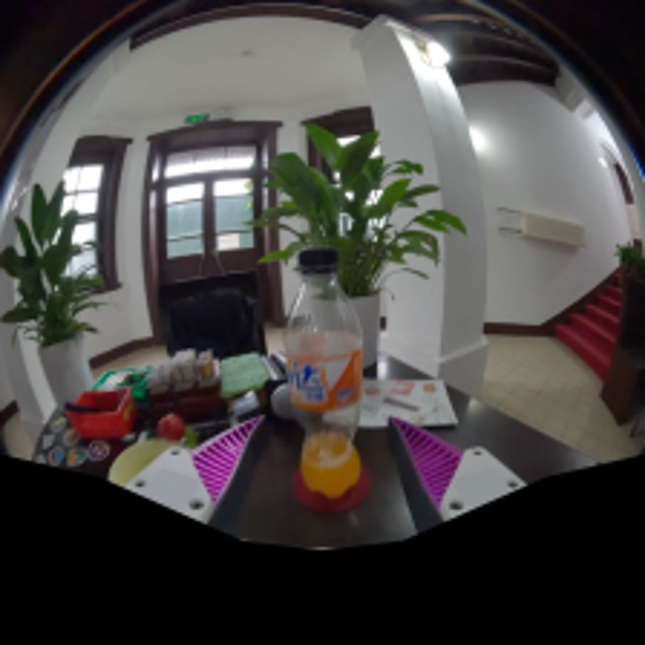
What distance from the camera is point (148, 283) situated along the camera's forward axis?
8.831ft

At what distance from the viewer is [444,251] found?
1133mm

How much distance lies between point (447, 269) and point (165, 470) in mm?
1335

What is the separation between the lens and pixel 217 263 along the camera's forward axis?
339.6 centimetres

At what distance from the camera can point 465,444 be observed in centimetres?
29.5

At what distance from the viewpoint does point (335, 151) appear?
52.4cm

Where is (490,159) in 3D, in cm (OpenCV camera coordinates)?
(199.6, -193.0, 198.4)

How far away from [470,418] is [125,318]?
143.00 inches

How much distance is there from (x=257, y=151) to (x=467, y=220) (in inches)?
136.33

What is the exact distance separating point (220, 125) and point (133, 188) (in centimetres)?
150.9

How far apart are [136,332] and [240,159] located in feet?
9.729

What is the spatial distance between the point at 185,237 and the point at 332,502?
377.2cm

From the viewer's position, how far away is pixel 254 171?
10.801 feet

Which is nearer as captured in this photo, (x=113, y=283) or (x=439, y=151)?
(x=439, y=151)

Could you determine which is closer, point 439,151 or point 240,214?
point 439,151

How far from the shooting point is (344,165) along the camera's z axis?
0.476 metres

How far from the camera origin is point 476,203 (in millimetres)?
1202

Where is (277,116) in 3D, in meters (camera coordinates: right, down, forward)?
(-0.718, -3.173, 2.862)

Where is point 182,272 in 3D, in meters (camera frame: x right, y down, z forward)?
(-2.036, -0.706, 3.173)

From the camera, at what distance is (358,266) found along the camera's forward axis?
1.926 ft

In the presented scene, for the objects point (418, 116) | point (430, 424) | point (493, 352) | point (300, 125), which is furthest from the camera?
point (300, 125)

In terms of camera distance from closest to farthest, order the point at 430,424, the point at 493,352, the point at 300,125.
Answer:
the point at 430,424
the point at 493,352
the point at 300,125

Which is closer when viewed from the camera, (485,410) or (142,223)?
(485,410)
